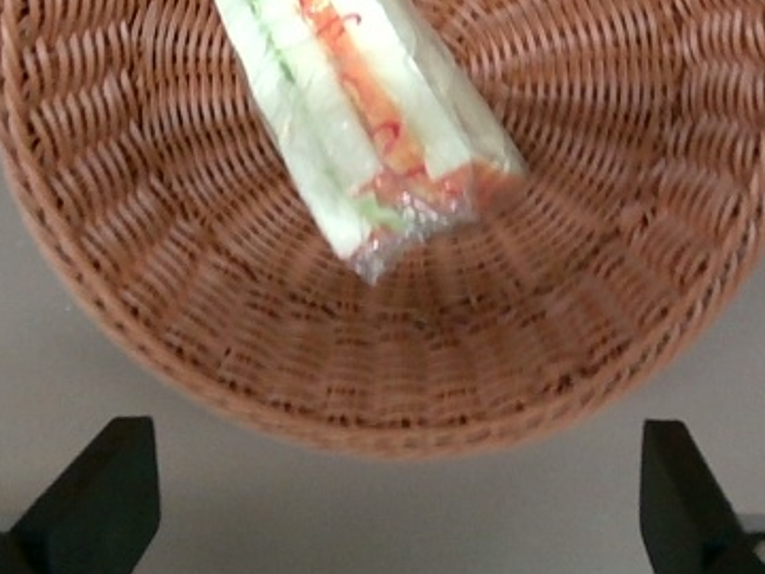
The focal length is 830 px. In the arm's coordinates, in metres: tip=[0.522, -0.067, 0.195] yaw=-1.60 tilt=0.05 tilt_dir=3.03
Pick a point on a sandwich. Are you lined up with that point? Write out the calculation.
Sandwich: pixel (349, 73)
Spot straight below the gripper: (437, 194)
Gap right in the picture ~ -0.021 m
Gap up in the picture ~ 0.062 m
Picture right, in the arm's axes = (cos(yaw), sin(yaw)) = (cos(-1.60), sin(-1.60)) = (-0.029, -1.000)
Picture up, in the arm's axes = (-sin(yaw), cos(yaw)) = (1.000, -0.029)
Move = gap right * picture right + gap up * picture up = -0.021 * (-0.029, -1.000) + 0.062 * (1.000, -0.029) = (0.063, 0.019) m
New position = tip + move = (0.522, -0.067) + (0.063, 0.019) = (0.585, -0.048) m
Distance to move = sqrt(0.063**2 + 0.019**2) = 0.066 m
Lined up (within 0.02 m)? 0.066 >= 0.02, so no
